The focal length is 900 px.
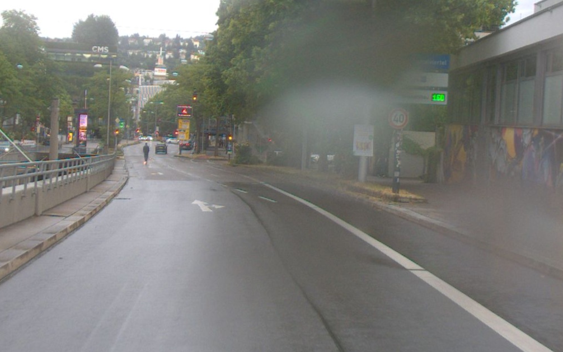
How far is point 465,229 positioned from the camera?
674 inches

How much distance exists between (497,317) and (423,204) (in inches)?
639

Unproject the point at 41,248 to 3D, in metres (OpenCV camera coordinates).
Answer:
(-3.35, 0.96, 12.55)

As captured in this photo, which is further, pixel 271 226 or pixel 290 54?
pixel 290 54

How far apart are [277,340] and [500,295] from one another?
3501mm

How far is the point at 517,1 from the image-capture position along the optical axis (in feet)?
115

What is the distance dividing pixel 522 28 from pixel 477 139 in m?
9.29

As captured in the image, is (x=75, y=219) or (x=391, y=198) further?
(x=391, y=198)

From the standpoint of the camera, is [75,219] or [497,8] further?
[497,8]

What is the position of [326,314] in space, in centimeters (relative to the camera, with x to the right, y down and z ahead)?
(41, 122, 838)

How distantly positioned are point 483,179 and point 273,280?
2983cm

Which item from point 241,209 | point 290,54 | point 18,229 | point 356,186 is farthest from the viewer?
point 290,54

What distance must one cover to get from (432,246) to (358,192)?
16124 mm

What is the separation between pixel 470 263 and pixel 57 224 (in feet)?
24.2

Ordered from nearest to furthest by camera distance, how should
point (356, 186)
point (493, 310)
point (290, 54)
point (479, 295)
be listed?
point (493, 310)
point (479, 295)
point (356, 186)
point (290, 54)

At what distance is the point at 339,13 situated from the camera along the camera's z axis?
33144 mm

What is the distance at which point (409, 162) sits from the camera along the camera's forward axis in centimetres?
6777

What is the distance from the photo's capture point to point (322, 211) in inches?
907

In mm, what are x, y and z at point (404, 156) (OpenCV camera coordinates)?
(9196, -1409, 67779)

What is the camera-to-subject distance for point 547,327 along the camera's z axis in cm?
809

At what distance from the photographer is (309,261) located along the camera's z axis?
1263cm

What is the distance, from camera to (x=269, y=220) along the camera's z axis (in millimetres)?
19458

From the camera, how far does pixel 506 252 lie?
46.6ft
